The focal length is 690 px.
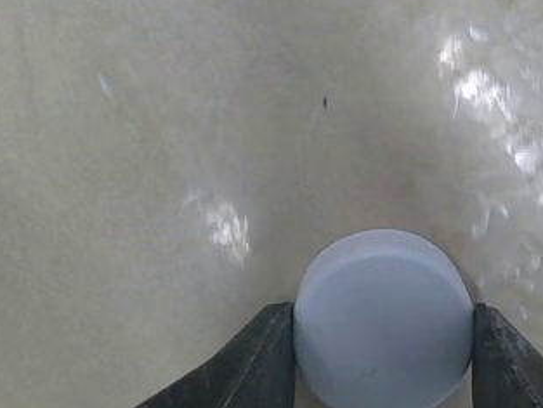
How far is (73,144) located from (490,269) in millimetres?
92

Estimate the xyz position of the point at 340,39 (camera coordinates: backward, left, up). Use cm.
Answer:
(-13.9, -1.4, 3.3)

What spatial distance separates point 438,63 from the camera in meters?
0.137

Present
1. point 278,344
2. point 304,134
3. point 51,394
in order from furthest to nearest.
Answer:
point 51,394
point 304,134
point 278,344

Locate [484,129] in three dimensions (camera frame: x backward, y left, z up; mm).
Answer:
(-139, -44, 16)

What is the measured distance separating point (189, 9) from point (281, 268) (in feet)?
0.185

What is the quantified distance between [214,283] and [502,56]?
78 millimetres

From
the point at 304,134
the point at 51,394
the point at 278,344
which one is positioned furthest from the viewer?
the point at 51,394

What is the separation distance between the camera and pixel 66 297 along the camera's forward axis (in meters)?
0.159

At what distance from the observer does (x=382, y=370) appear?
0.134 m

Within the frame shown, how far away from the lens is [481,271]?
14.5cm

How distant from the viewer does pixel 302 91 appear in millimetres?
142

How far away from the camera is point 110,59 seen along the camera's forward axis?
0.147 meters

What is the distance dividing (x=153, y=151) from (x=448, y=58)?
0.064 meters

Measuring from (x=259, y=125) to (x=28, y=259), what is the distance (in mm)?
59

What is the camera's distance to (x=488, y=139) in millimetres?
139

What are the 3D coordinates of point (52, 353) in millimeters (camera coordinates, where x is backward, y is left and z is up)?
(-163, 49, -34)

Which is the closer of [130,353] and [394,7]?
[394,7]

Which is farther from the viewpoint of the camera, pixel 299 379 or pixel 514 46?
pixel 299 379

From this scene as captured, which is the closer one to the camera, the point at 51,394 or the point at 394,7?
the point at 394,7

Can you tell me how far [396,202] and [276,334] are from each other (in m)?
0.040

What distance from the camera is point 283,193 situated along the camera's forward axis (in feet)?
0.484

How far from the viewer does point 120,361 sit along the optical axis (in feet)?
0.529
